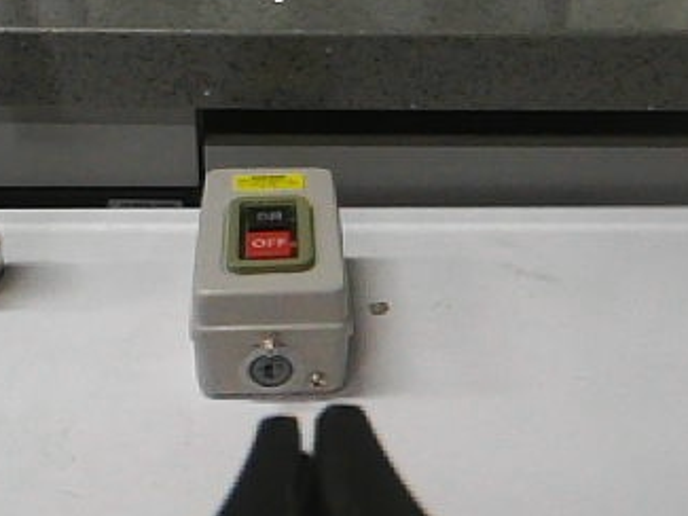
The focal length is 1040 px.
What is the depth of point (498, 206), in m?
0.536
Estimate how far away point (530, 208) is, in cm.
53.6
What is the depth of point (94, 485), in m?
0.357
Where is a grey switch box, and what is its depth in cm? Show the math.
Position in the image: (269, 284)
Edges: (194, 284), (349, 280)
Apparent size = √((349 − 194)² + (284 − 280)²) = 155 px
Real size ≈ 5.6 cm
Distance from the camera = focal length × real size / apparent size = 1040 × 5.6 / 155 = 37.6 cm
